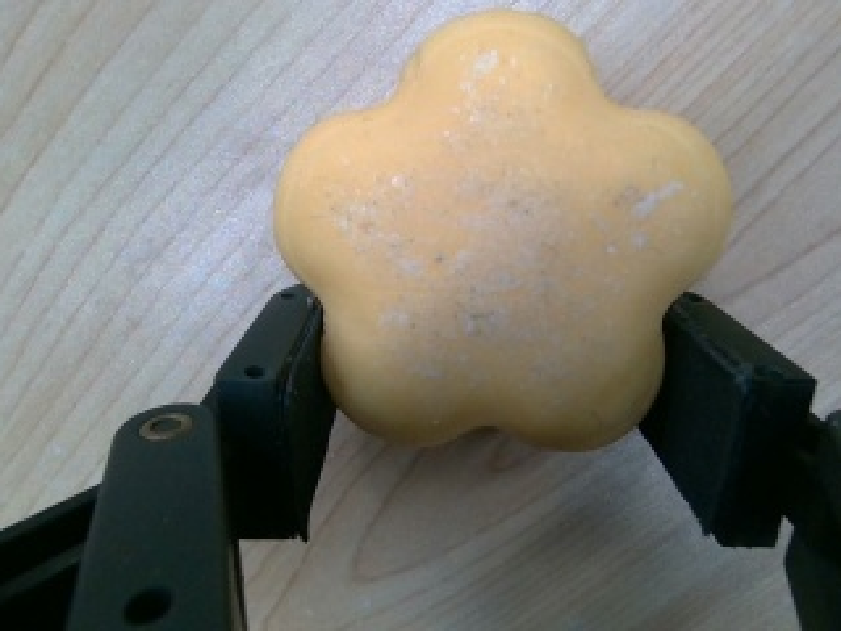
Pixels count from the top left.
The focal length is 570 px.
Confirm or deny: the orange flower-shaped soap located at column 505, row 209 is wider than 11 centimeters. Nope
